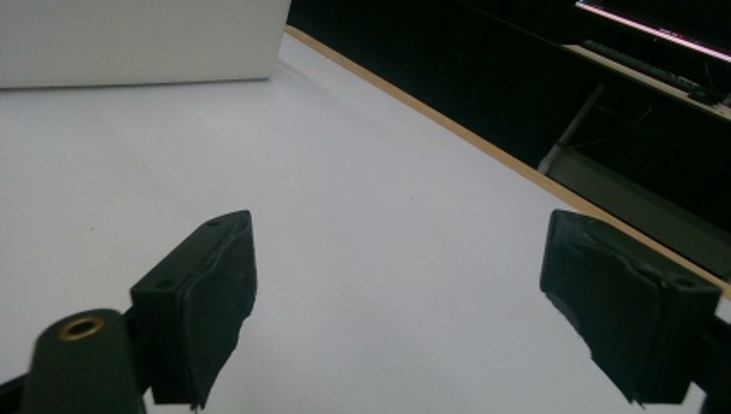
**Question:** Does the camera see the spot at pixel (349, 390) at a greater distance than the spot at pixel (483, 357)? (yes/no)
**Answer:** No

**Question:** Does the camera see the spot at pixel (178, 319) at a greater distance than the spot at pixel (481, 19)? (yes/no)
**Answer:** No

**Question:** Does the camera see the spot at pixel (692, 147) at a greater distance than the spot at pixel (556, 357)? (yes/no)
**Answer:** Yes

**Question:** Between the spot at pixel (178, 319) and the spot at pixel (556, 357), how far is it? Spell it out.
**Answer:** Nine inches

